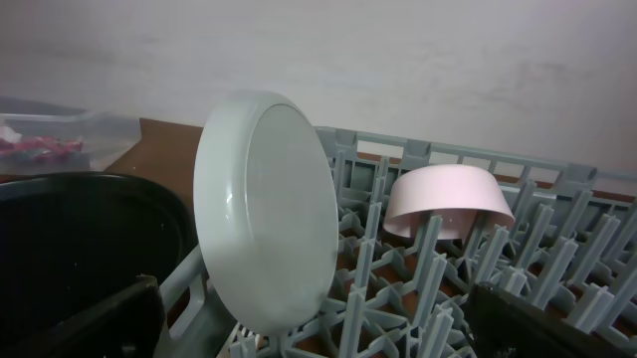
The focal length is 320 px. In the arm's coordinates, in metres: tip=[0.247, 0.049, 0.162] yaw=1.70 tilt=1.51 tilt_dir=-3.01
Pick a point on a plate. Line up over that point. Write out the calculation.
Plate: pixel (269, 209)
Spot straight below the gripper: below the image
Gap right in the image ~ -0.028 m
Gap up in the image ~ 0.101 m
Image right, in the arm's axes = (cos(yaw), sin(yaw)) = (cos(1.70), sin(1.70)) = (-0.129, 0.992)
Image up, in the arm's axes = (-sin(yaw), cos(yaw)) = (-0.992, -0.129)
Move = gap right * image right + gap up * image up = -0.028 * (-0.129, 0.992) + 0.101 * (-0.992, -0.129) = (-0.097, -0.041) m
Target = tip + move = (0.247, 0.049) + (-0.097, -0.041) = (0.150, 0.008) m
Distance to move = sqrt((-0.097)**2 + (-0.041)**2) = 0.105 m
Lined up before the move (within 0.02 m)? 0.105 >= 0.02, so no
